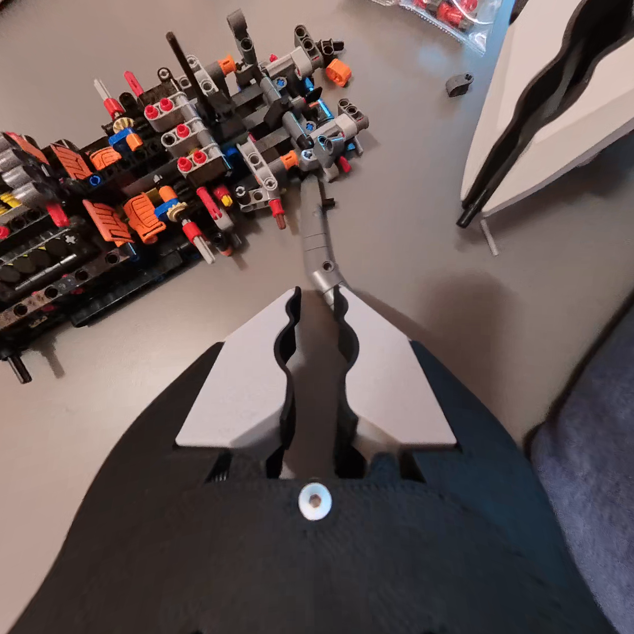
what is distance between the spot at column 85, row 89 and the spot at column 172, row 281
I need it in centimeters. about 14.0 centimetres
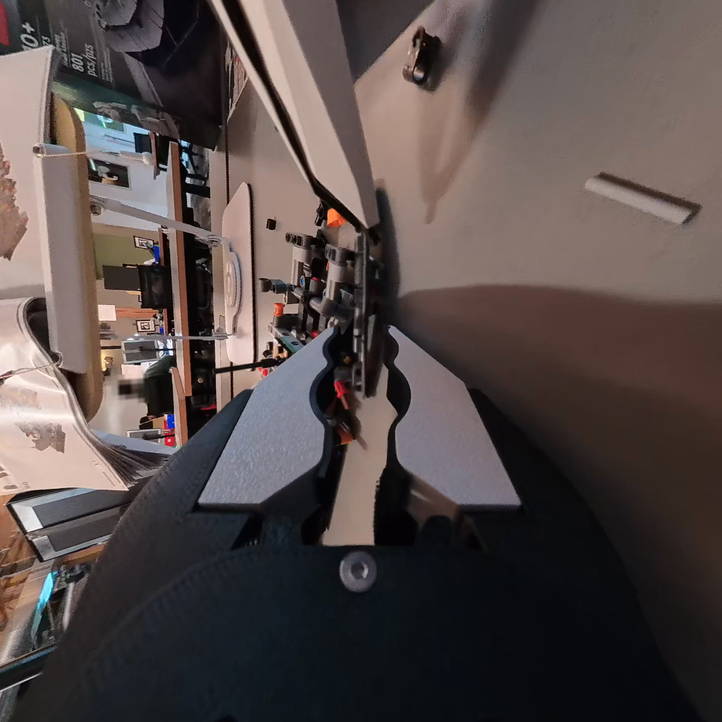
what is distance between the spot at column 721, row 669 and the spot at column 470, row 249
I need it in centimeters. about 12.3 centimetres
